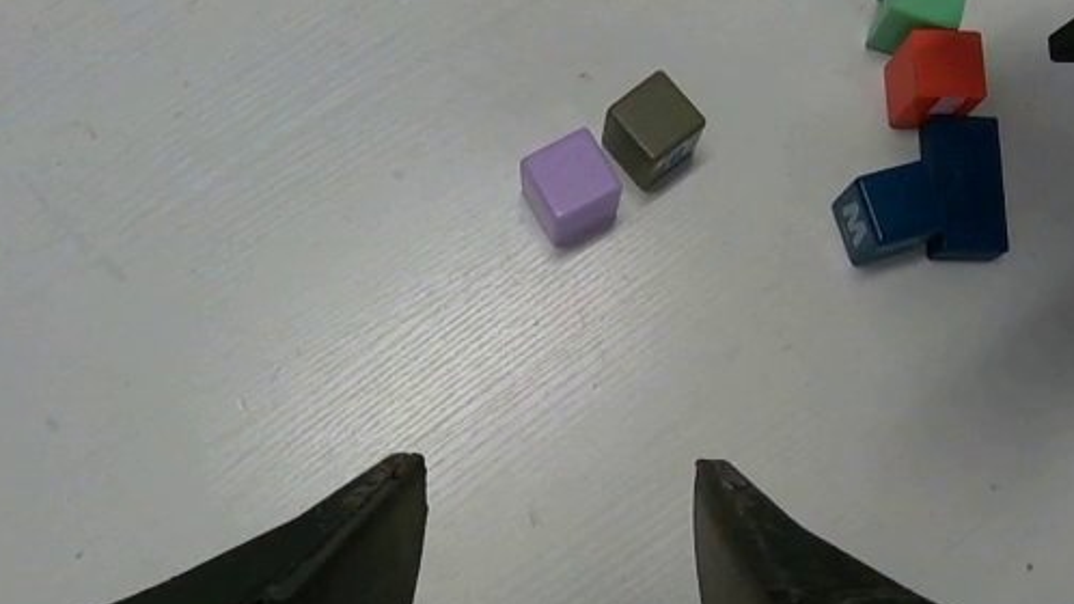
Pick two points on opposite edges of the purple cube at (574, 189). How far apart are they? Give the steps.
Actual span ≈ 3.8 cm
Opposite edges: (531, 211), (616, 169)
Apparent span = sqrt((616 - 531)^2 + (211 - 169)^2) = 95 px
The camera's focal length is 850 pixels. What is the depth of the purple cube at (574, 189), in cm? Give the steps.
Distance from the camera = focal length * actual span / apparent span = 850 * 3.8 / 95 = 34.0 cm
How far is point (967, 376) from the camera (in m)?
0.352
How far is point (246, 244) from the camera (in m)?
0.342
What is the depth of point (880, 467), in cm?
34.4
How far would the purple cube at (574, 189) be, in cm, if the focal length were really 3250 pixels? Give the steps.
Distance from the camera = focal length * actual span / apparent span = 3250 * 3.8 / 95 = 130.0 cm
